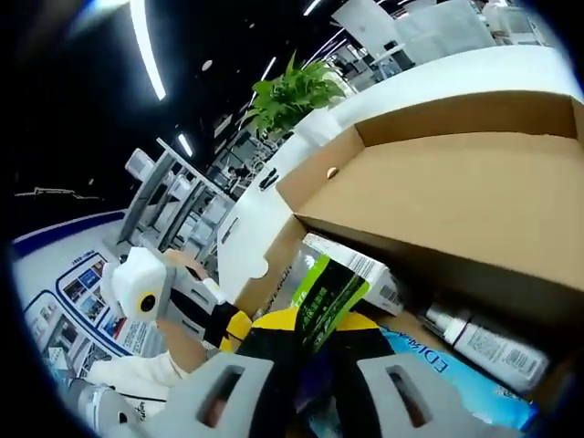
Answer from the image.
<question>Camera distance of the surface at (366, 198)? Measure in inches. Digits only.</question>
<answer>6.5</answer>
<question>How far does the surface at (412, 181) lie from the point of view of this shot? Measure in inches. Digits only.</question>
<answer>5.6</answer>
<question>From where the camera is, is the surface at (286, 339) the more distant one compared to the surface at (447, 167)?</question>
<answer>No</answer>
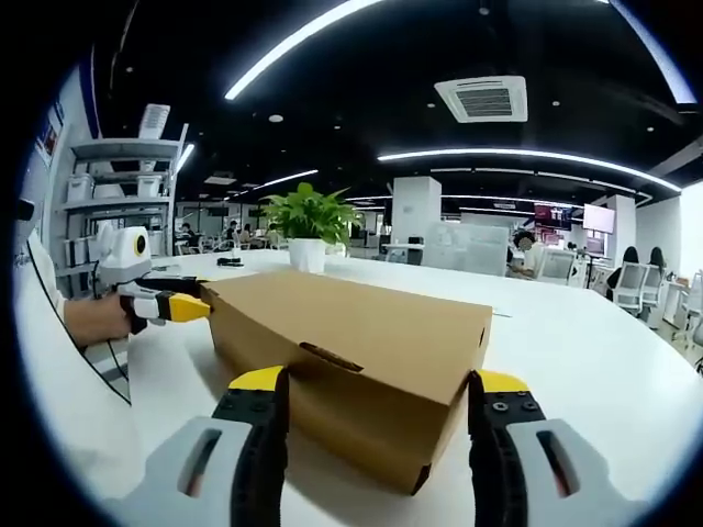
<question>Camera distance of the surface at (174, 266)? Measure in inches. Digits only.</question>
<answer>30.2</answer>
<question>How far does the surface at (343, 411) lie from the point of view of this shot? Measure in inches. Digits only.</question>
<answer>3.9</answer>
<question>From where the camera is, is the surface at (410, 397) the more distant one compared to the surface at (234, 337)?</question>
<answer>No</answer>
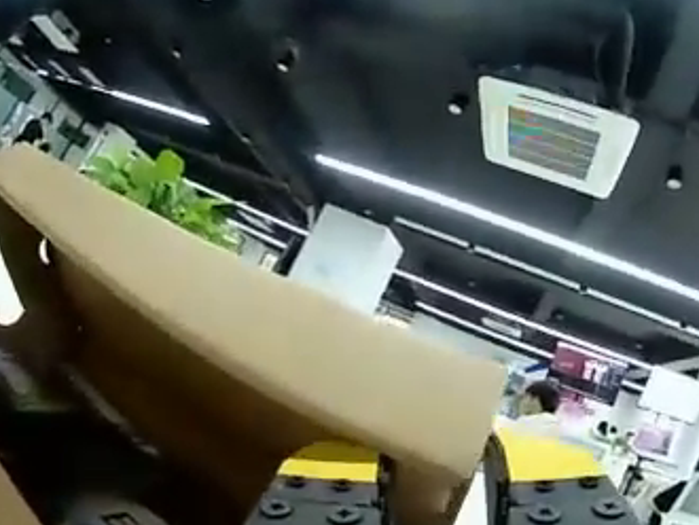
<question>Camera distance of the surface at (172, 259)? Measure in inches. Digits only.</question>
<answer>5.3</answer>
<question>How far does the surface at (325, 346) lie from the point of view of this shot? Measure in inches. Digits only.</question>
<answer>4.4</answer>
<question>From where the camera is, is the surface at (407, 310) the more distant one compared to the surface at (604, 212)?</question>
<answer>Yes</answer>
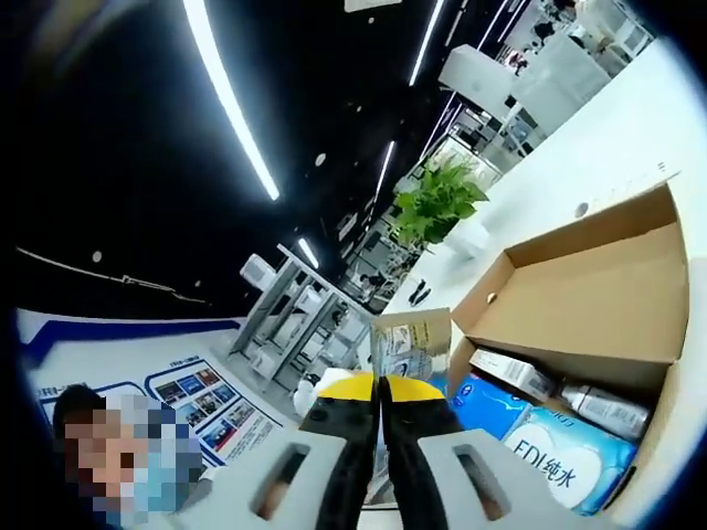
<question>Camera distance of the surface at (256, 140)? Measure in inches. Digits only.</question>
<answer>75.1</answer>
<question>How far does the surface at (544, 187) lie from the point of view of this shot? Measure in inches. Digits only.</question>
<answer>16.1</answer>
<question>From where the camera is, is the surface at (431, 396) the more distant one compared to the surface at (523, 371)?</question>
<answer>No</answer>
